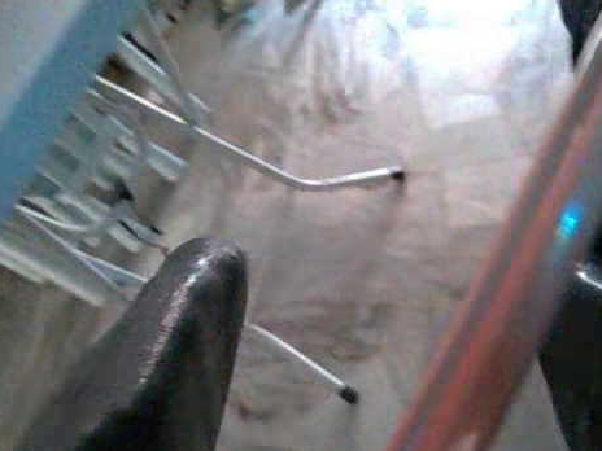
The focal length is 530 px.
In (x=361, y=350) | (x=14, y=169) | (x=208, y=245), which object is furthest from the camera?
(x=361, y=350)

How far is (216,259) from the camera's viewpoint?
8.5 centimetres

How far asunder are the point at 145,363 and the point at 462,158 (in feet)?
3.488

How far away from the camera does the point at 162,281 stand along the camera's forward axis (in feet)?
0.266

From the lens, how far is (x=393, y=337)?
0.944 m

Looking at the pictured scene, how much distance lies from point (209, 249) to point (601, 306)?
6.0cm

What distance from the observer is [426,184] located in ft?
3.531

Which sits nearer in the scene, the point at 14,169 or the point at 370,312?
the point at 14,169

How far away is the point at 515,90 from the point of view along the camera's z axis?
3.503ft

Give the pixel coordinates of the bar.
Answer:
[514, 290]

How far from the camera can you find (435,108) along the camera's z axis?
1173mm

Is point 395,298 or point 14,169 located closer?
point 14,169

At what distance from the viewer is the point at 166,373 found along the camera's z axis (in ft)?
0.209

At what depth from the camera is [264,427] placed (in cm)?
100.8

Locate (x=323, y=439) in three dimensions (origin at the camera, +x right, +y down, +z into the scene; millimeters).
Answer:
(41, 379, 923)

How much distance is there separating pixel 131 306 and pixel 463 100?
45.78 inches

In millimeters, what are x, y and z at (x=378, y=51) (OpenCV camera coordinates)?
(208, -469, 1409)

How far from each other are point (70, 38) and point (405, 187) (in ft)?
2.446
